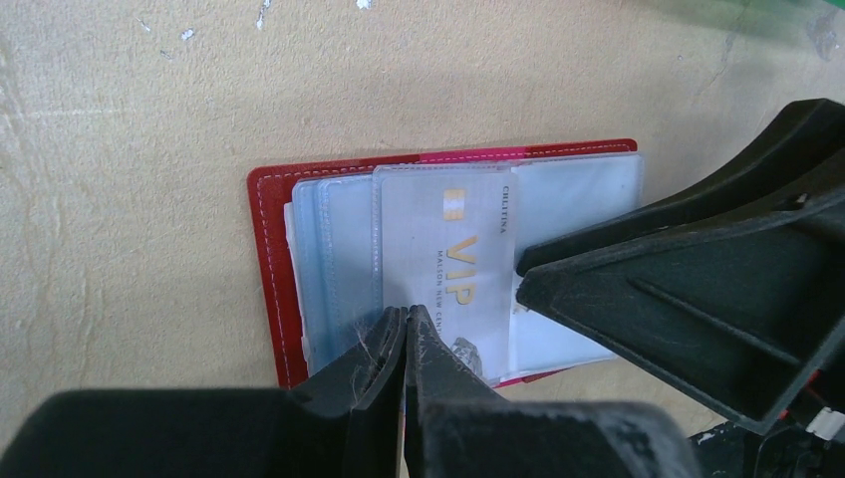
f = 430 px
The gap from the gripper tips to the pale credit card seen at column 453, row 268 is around 1.0 in.
